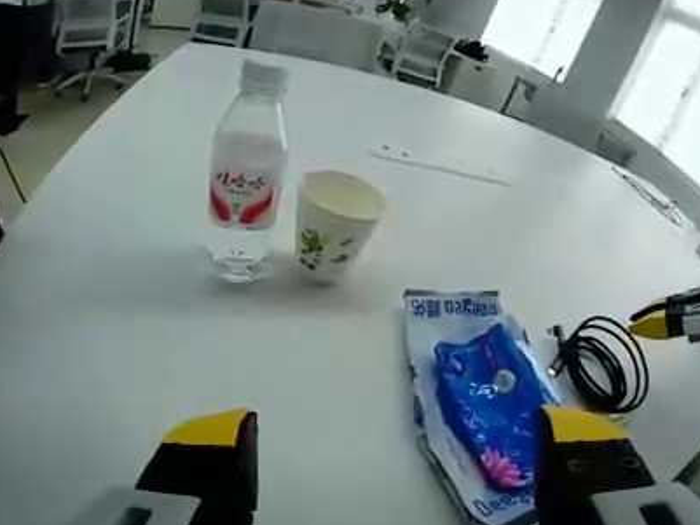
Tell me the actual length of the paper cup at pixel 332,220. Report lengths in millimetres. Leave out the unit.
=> 94
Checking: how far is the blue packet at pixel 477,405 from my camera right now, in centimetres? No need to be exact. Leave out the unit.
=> 25
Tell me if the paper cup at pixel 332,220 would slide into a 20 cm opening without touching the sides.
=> yes
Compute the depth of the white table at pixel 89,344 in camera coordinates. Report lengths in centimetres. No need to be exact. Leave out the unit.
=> 19
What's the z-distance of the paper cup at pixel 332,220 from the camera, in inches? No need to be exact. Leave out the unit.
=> 11
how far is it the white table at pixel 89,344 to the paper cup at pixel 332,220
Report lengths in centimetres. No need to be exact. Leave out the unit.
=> 21
